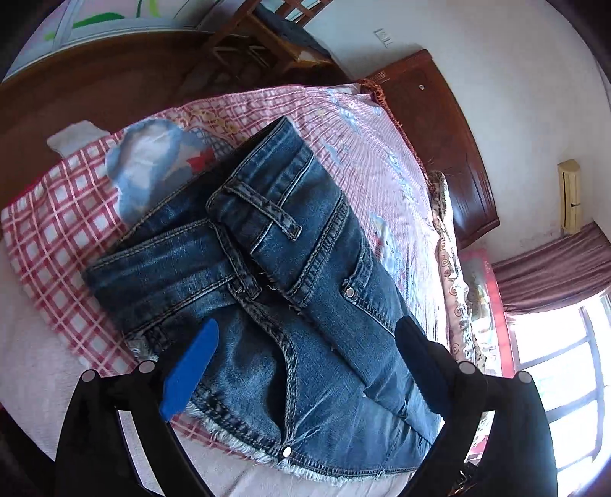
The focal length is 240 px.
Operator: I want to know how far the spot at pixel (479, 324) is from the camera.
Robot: 137.5 cm
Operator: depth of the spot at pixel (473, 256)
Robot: 183.4 cm
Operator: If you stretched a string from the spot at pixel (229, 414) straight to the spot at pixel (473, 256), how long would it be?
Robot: 239.8 cm
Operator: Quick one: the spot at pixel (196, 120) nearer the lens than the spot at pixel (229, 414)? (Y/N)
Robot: N
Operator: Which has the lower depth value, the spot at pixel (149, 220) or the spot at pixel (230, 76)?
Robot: the spot at pixel (149, 220)
